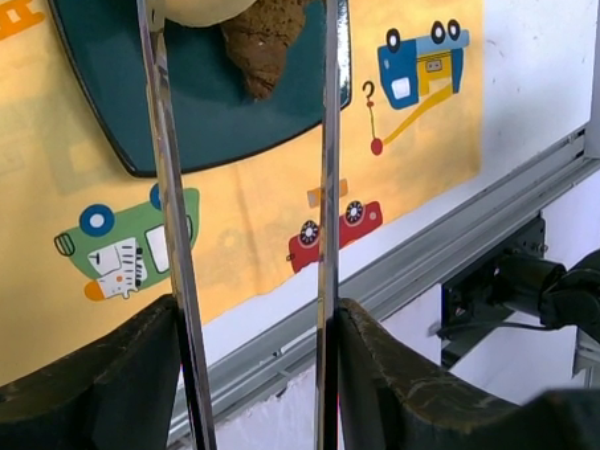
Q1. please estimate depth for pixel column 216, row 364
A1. Its depth is about 36.2 cm.

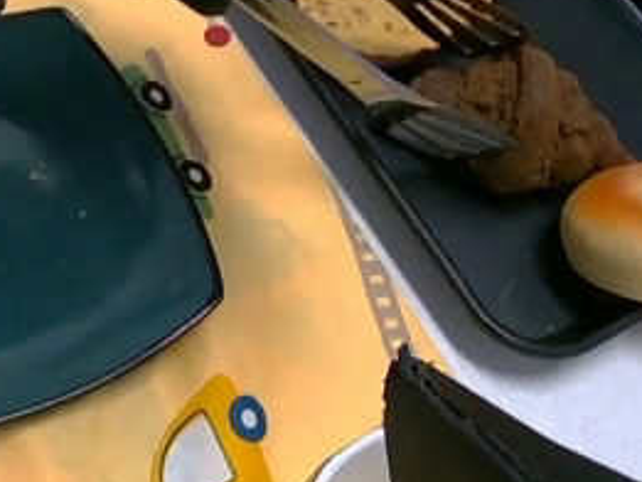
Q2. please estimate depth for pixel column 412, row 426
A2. Its depth is about 13.9 cm.

